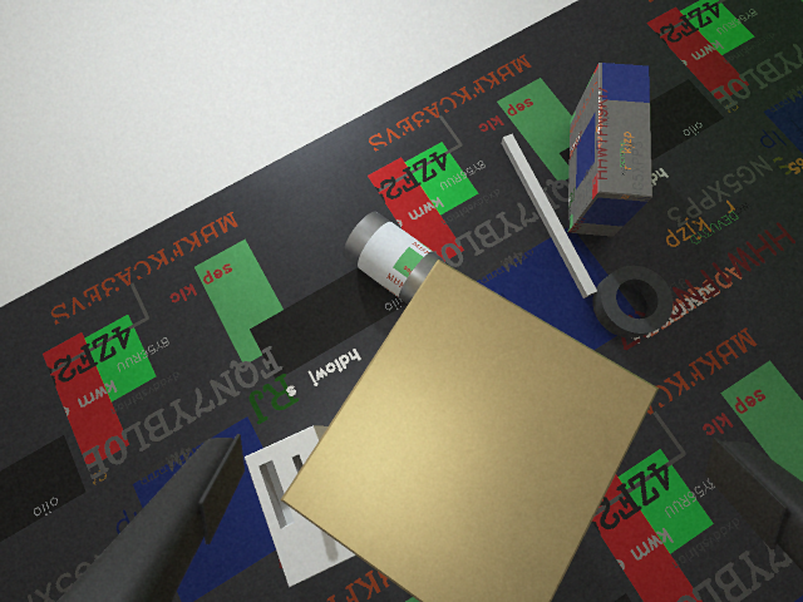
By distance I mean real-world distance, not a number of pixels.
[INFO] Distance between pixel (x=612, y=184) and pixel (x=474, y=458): 0.264 m
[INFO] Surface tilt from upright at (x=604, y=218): 0 degrees
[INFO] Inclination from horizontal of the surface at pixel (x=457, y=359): 0 degrees
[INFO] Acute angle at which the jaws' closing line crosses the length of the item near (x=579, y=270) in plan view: 67 degrees
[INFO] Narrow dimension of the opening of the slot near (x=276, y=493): 0.010 m
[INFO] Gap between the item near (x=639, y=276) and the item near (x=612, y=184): 0.032 m
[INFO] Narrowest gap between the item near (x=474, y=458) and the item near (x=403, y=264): 0.028 m
